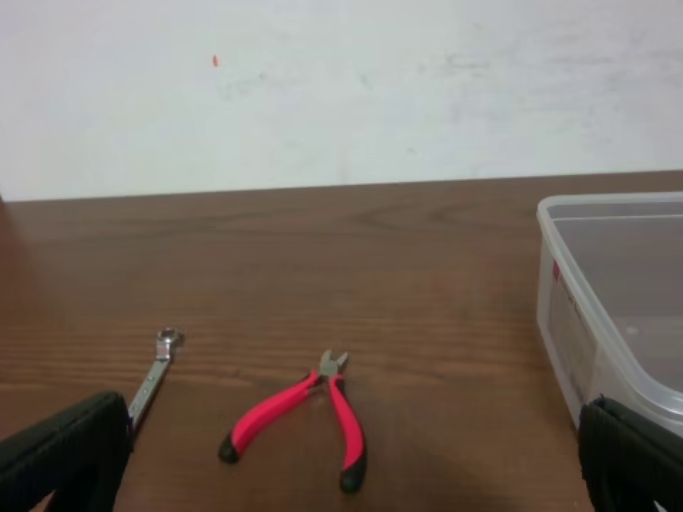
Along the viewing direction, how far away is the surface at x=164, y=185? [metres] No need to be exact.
Its depth is about 0.63 metres.
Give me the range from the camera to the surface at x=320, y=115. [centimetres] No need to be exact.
Approximately 56 centimetres.
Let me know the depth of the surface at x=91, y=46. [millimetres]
Maybe 543 millimetres.
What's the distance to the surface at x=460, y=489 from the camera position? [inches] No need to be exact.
Maybe 10 inches.
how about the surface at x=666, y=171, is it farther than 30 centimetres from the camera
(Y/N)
Y.
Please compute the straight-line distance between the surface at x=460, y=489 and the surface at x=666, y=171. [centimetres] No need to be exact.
approx 51 centimetres
